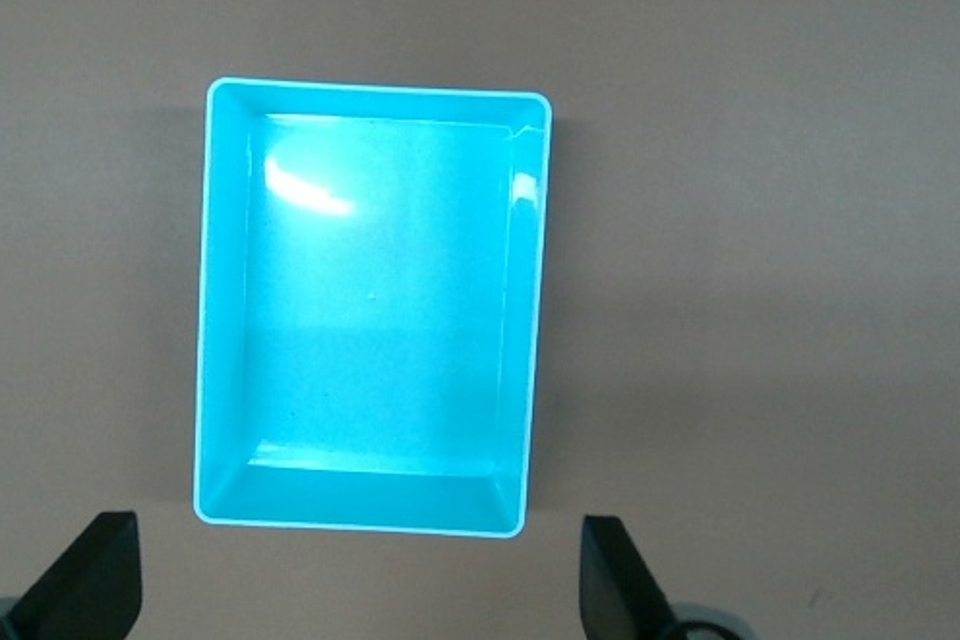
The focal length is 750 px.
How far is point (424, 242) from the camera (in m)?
0.63
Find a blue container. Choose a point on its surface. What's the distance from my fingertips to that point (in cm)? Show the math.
Where the fingertips would meet: at (359, 558), depth: about 16.4 cm
Blue container: at (372, 213), depth: about 63.0 cm
Forward = object depth - fingertip depth = 63.0 - 16.4 = 46.6 cm
Right of the fingertips: about -1.8 cm
Down from the fingertips: about -11.4 cm
Distance = sqrt(forward^2 + right^2 + down^2) = sqrt(46.6^2 + (-1.8)^2 + (-11.4)^2) = 48.0 cm
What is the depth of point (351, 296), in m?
0.63
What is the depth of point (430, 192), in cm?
63.0
